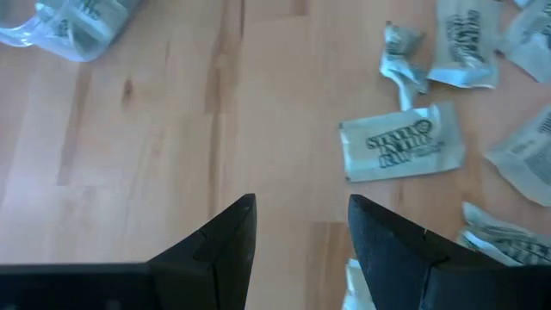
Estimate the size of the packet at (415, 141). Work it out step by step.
Real size: about 5.9 cm
Edges: (343, 156), (460, 133)
Size in the image = sqrt((460 - 343)^2 + (156 - 133)^2) = 119 px
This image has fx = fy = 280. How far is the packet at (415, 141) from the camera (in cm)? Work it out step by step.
Distance from the camera = focal length * real size / size in the image = 280 * 5.9 / 119 = 13.9 cm
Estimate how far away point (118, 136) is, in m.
0.19
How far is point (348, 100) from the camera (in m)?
0.16
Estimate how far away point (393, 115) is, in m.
0.15
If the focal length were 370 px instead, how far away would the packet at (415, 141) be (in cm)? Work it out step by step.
Distance from the camera = focal length * real size / size in the image = 370 * 5.9 / 119 = 18.3 cm
